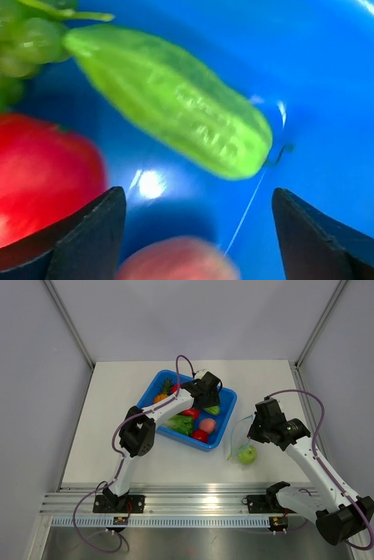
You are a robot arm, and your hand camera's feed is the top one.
The jaws are nearer to one of the green pepper at (173, 101) and the red apple at (9, 182), namely the green pepper.
